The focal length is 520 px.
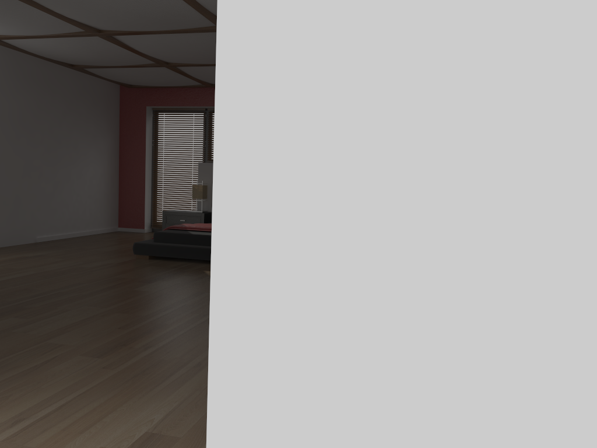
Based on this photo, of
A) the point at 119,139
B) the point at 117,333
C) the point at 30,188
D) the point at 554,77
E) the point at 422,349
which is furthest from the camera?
the point at 119,139

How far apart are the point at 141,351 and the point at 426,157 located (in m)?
2.05

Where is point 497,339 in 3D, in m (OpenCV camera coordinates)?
(0.51, 0.29, 1.32)

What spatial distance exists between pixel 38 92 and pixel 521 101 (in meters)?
7.04

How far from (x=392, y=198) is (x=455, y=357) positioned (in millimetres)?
447

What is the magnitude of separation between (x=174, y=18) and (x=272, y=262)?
383cm

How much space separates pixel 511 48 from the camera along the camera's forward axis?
1.27 meters

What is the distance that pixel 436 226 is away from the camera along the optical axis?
134cm

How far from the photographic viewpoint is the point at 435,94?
1319 millimetres

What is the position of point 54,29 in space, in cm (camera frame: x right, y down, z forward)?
(-242, -193, 513)

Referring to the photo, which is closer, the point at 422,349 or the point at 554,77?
the point at 554,77

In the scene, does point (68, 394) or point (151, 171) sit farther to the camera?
point (151, 171)

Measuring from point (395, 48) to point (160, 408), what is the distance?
1646mm

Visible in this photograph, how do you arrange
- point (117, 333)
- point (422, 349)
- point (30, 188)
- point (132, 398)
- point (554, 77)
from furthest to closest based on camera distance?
point (30, 188) → point (117, 333) → point (132, 398) → point (422, 349) → point (554, 77)

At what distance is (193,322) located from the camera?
3374mm

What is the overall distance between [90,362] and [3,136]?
490 cm

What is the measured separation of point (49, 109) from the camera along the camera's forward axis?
7092 mm

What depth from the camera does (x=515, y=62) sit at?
4.16 feet

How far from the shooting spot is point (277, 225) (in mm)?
1446

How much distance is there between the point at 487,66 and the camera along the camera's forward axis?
129 cm

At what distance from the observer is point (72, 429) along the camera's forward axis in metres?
1.90

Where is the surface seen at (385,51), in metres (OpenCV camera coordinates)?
(0.23, -0.45, 1.34)
